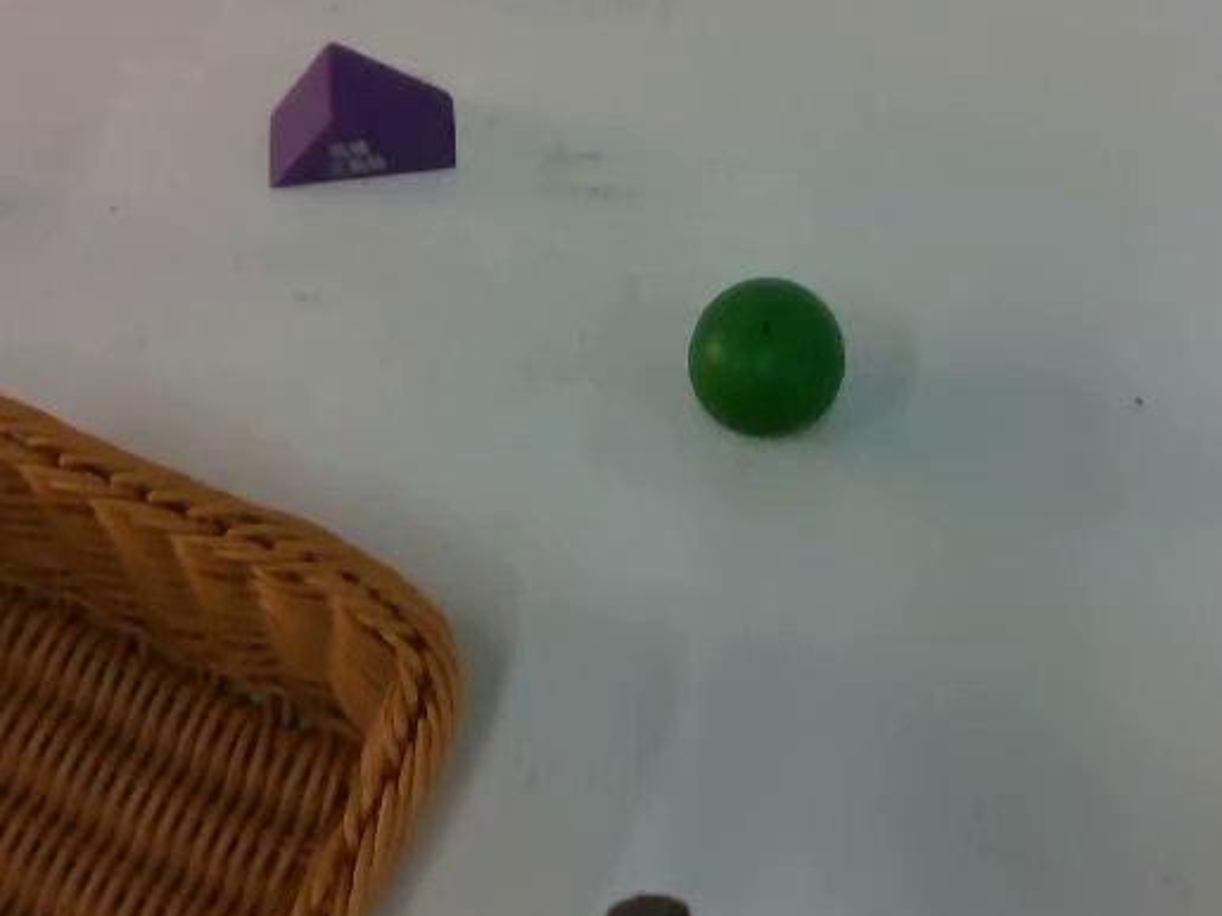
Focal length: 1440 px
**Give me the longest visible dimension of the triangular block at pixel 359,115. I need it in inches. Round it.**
approximately 2 inches

